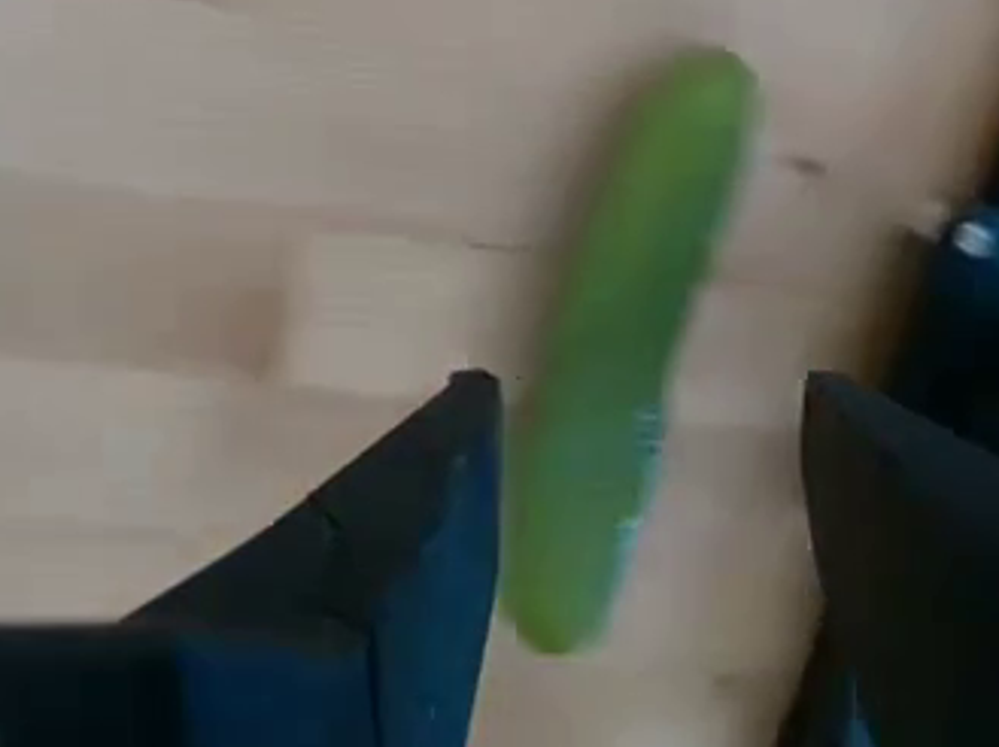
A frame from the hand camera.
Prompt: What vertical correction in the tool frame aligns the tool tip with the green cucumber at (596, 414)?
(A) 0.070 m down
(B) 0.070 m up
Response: (A) 0.070 m down

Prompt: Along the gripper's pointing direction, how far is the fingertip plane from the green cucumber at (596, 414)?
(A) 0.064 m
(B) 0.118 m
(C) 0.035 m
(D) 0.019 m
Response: (B) 0.118 m

